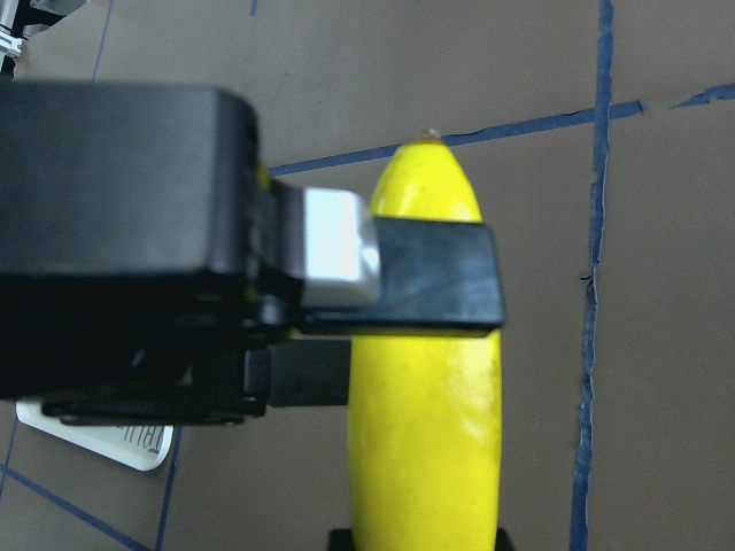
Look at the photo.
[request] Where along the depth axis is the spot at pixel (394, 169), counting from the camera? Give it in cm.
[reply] 13.8cm
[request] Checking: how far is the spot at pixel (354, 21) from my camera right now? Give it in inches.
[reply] 20.4in
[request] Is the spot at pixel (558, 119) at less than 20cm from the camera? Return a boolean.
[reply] false
